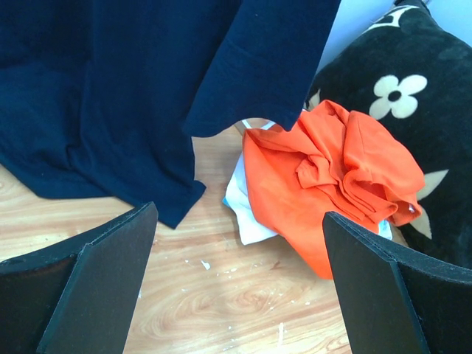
Quick one: lateral offset from the jaws to the orange cloth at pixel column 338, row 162?
Options: 142 mm left | 142 mm right
-> 142 mm right
How far away does the orange cloth sit from the point where this was shot?
Options: 430 mm | 662 mm
-> 430 mm
